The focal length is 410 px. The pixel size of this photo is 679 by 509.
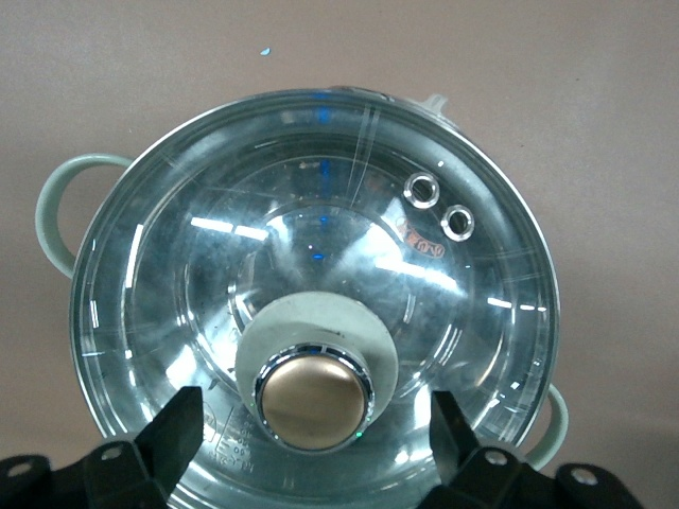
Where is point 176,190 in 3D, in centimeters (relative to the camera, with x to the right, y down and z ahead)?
(-8.1, -3.3, 19.9)

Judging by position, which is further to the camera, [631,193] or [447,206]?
[631,193]

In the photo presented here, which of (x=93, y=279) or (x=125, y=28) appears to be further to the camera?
(x=125, y=28)

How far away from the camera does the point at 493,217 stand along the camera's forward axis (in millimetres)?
188

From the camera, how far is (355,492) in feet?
0.727

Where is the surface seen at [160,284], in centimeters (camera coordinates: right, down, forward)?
(-9.8, 1.4, 22.0)

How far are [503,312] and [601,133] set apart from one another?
0.202 m

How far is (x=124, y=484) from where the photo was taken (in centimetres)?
9.0

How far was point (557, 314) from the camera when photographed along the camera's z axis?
0.643 ft

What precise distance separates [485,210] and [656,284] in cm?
25.2

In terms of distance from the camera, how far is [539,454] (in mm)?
234

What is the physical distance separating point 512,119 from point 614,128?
0.265ft

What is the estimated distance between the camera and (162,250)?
0.213 m

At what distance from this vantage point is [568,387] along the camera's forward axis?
13.98 inches

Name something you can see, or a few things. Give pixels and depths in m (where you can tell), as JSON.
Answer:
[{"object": "lid", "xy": [318, 233]}, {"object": "copper knob", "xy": [314, 400], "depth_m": 0.146}, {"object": "loop handle", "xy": [55, 199], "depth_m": 0.203}]

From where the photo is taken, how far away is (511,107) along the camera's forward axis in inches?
12.25

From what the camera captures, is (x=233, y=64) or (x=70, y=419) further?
(x=70, y=419)

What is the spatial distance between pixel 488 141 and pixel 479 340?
0.553 ft
